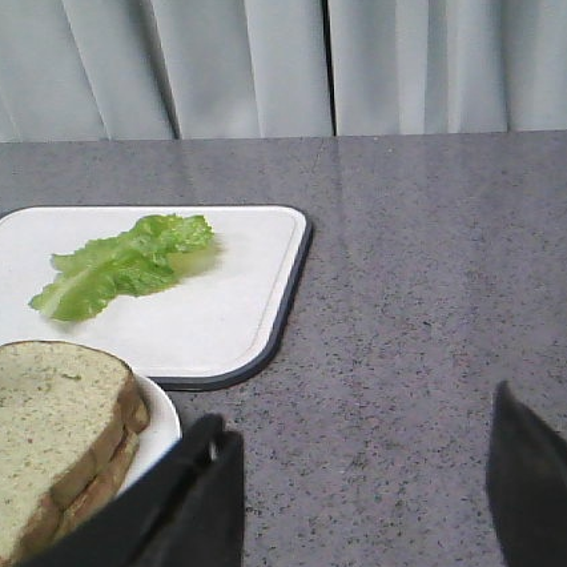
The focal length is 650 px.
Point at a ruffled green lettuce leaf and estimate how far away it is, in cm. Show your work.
Location: (125, 262)
Edge pixels: (29, 305), (211, 229)
Span in pixels = sqrt((211 - 29)**2 + (305 - 229)**2) = 197 px
Physical span ~ 14.9 cm
Depth = focal length * physical span / span in pixels = 650 * 14.9 / 197 = 49.2 cm
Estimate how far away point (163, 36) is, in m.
0.732
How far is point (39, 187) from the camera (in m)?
0.714
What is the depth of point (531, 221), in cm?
58.7
